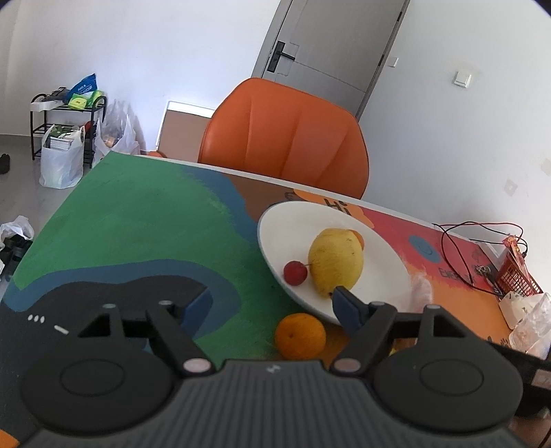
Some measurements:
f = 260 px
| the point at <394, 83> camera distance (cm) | 138.8 |
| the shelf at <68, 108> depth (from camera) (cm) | 113.2 |
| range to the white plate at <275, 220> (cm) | 30.2 |
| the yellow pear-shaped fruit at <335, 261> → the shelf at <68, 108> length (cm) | 185.4 |
